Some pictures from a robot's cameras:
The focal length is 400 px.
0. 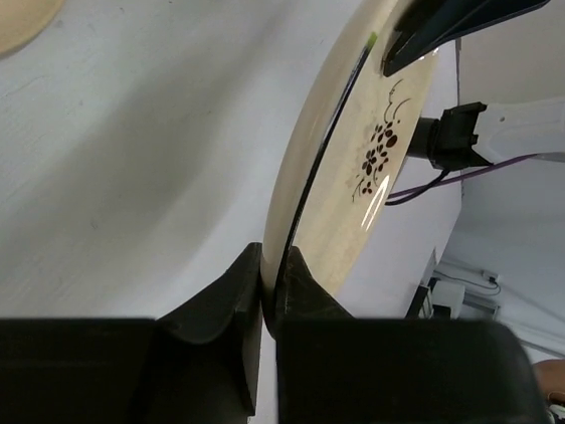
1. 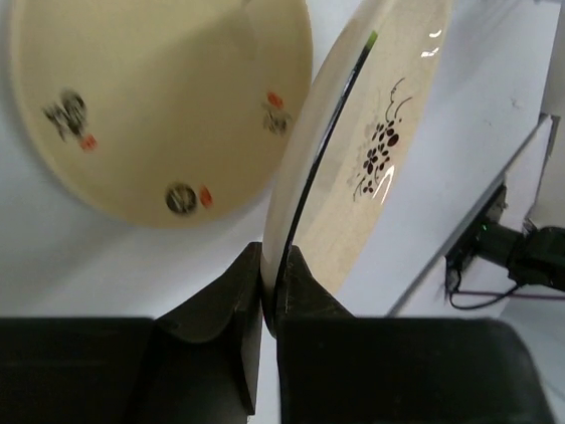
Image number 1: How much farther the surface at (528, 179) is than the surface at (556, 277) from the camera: 226mm.
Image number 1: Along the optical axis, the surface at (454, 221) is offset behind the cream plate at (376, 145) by 360mm.
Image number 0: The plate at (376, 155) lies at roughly 205mm from the camera.
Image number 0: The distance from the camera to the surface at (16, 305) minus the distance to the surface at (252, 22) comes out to -102mm.
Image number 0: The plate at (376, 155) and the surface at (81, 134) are 177mm apart.
